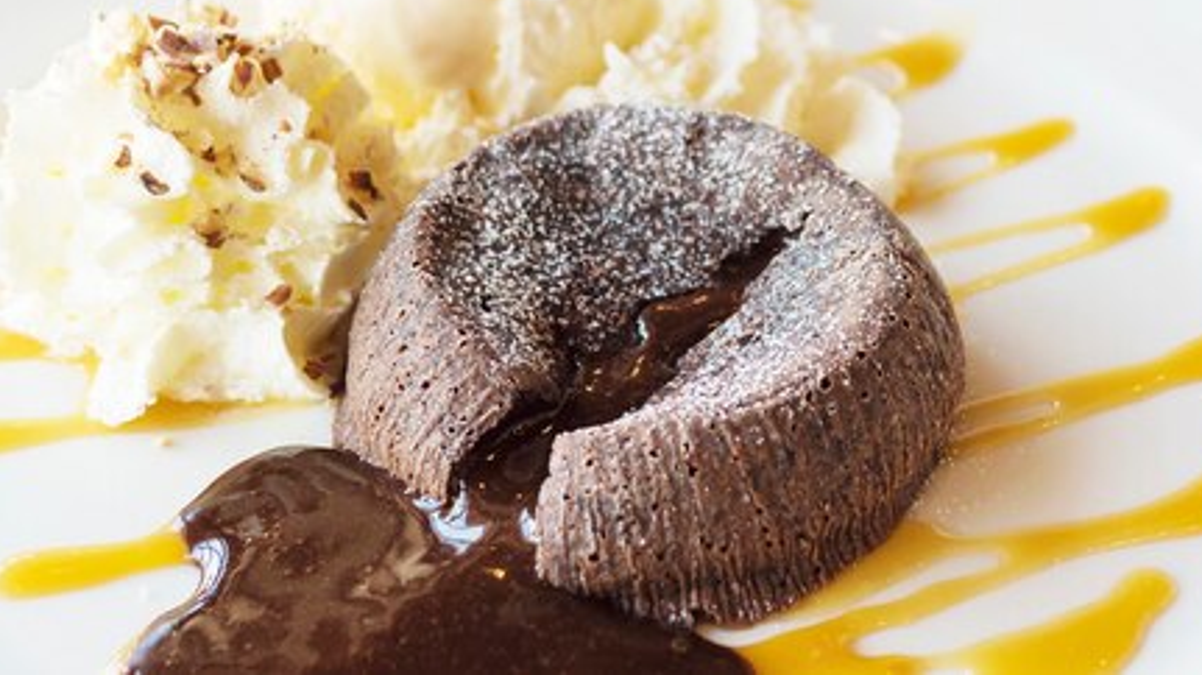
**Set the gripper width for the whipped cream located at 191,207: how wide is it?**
0.051 m.

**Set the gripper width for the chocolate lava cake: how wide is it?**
0.071 m.

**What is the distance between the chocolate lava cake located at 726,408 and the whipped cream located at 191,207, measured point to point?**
0.076 m.

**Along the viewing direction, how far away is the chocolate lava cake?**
0.368 m.

